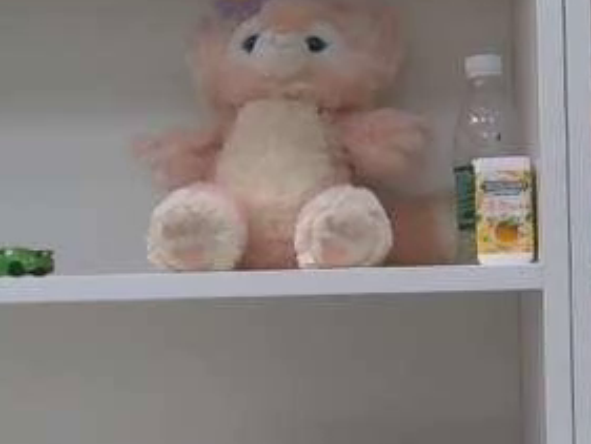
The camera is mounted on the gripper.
Is the point at (543, 255) or the point at (219, 184) the nearer one?
=> The point at (543, 255).
What is the true 3D distance from the point at (543, 255) to the point at (501, 270)?
=> 31 mm.
Length of the straight line joining the point at (156, 224) and the point at (219, 184)?
=> 97 mm.
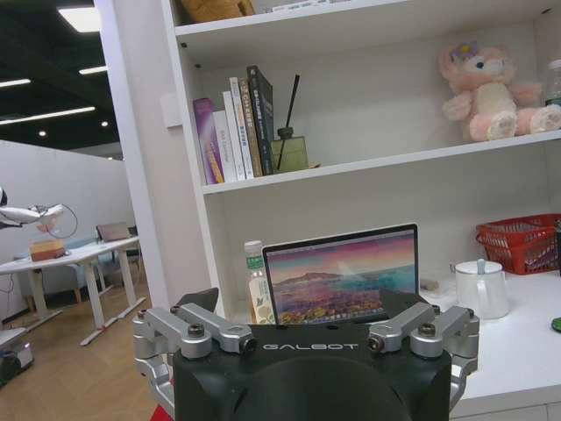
Is the point at (122, 396) or the point at (390, 273) the nearer one?
=> The point at (390, 273).
What is the true 3D distance from the point at (382, 231) to the point at (130, 17)?
=> 904 mm.
Length of the straight line joining the point at (122, 396) and the point at (233, 212)?
=> 1642 mm.
